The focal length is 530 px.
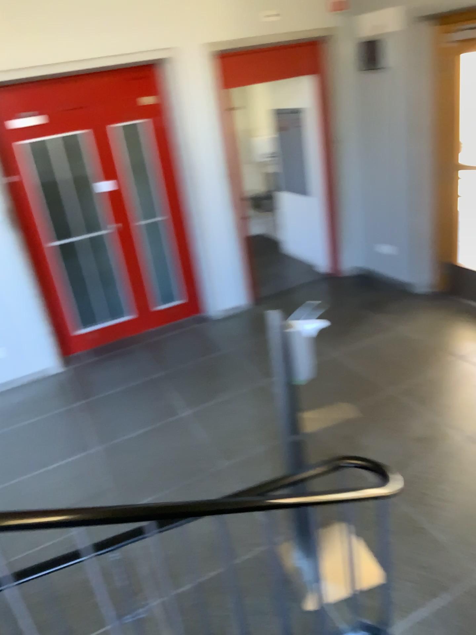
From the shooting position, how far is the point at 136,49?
4316mm

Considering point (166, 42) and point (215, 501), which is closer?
point (215, 501)

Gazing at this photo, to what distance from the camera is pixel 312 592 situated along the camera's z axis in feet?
7.76

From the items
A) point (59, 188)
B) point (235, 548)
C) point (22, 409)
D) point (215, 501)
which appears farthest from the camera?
point (59, 188)

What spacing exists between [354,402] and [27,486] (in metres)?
2.23

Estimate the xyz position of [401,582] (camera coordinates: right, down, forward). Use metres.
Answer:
(0.73, 1.21, 2.36)

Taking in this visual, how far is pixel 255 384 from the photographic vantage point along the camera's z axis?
4.09 m

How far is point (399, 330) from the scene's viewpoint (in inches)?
180

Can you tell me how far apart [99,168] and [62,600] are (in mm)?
3427

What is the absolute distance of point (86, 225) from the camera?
15.7ft

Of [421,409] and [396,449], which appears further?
[421,409]

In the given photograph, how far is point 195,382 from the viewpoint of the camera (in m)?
4.27

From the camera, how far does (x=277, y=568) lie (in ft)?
8.41

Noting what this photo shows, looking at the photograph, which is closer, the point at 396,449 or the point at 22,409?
the point at 396,449

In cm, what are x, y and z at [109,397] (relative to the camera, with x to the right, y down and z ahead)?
(-102, 69, 425)

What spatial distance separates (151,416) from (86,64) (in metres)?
2.77

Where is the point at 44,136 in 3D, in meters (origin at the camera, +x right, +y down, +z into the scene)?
(-1.60, -1.45, 4.43)

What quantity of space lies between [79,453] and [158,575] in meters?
1.27

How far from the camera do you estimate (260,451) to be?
3369 millimetres

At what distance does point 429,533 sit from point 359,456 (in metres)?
0.57

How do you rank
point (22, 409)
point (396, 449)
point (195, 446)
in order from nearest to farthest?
point (396, 449)
point (195, 446)
point (22, 409)

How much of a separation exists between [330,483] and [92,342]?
2967mm

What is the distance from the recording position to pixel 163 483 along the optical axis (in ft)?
10.6
